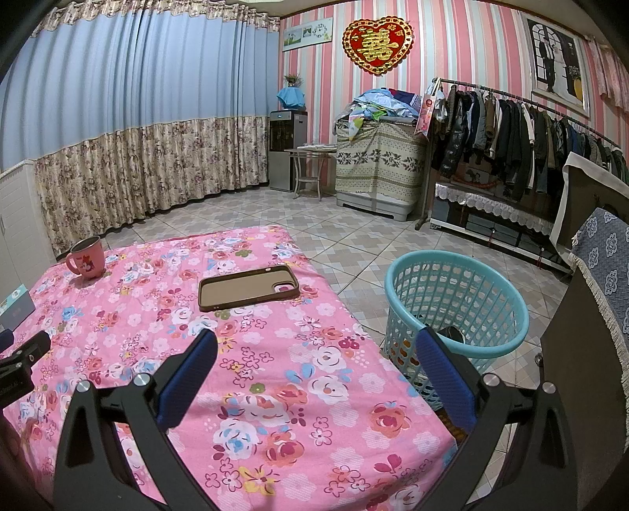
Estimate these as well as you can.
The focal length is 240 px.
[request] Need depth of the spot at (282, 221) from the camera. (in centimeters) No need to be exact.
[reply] 199 cm
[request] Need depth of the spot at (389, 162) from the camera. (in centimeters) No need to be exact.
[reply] 192 cm
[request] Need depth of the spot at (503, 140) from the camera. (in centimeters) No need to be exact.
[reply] 123 cm
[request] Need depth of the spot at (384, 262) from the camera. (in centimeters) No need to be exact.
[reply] 144 cm
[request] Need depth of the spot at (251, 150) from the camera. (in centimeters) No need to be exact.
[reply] 279 cm
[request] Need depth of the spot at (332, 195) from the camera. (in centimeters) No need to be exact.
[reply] 275 cm
